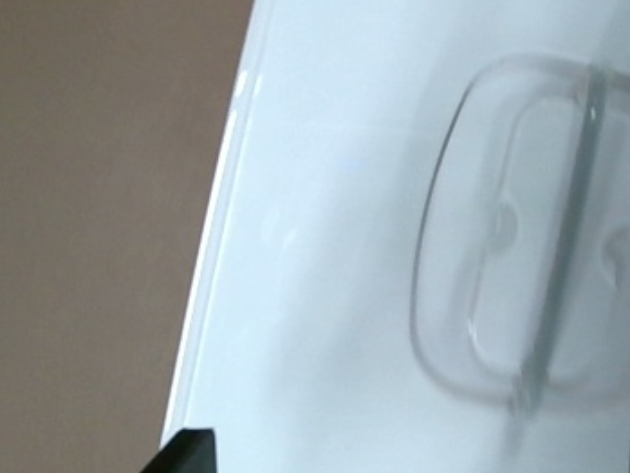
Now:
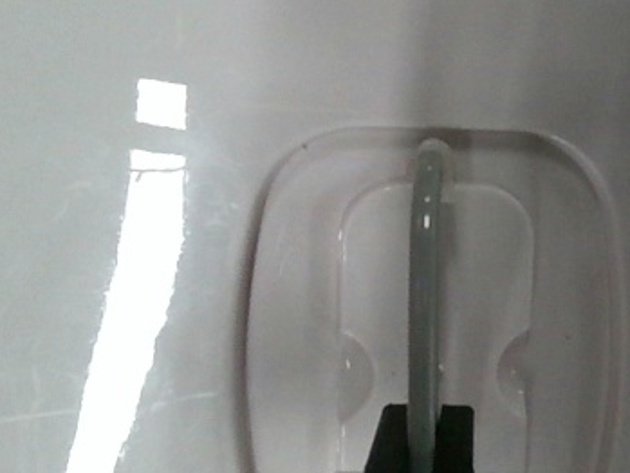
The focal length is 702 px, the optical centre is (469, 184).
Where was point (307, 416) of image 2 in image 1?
[429, 246]
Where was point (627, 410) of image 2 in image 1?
out of view
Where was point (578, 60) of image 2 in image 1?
out of view
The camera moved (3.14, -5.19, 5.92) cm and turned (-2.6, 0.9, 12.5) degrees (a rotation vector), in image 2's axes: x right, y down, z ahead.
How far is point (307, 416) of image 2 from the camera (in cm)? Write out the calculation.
Match in image 1: (429, 246)
Lens distortion: small
With the camera's turn undone = (429, 246) rotated by (2.6, -0.9, -12.5) degrees = (429, 223)
Parallax in y = 223 − 416 = -193 px
Pixels from centre = 223 − 184 = 39 px
Depth = (focal length × move down − pixels from centre × move ahead) / parallax = (702 × (-5.19) − 39 × 5.92) / (-193) = (-3643.38 − 230.88) / (-193) = -3874.26 / (-193) = 20.1 cm
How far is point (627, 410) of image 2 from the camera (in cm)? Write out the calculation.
Match in image 1: out of view, so can't triangulate
Depth ≈ 21.5 cm
